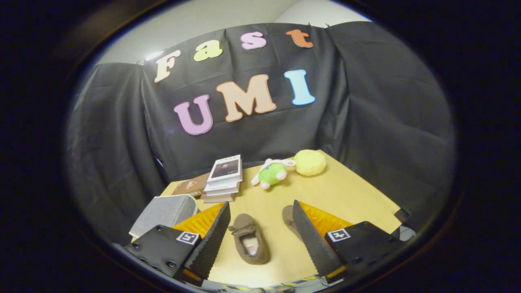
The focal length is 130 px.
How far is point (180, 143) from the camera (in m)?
0.942
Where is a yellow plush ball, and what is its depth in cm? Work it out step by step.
Position in the image: (310, 160)
Opposite edges: (295, 164), (325, 160)
Apparent size = sqrt((325 - 295)^2 + (164 - 160)^2) = 30 px
Physical size: about 15.2 cm
Depth = focal length * physical size / apparent size = 130 * 15.2 / 30 = 65.9 cm
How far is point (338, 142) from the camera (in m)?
0.956
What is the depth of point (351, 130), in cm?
92.6
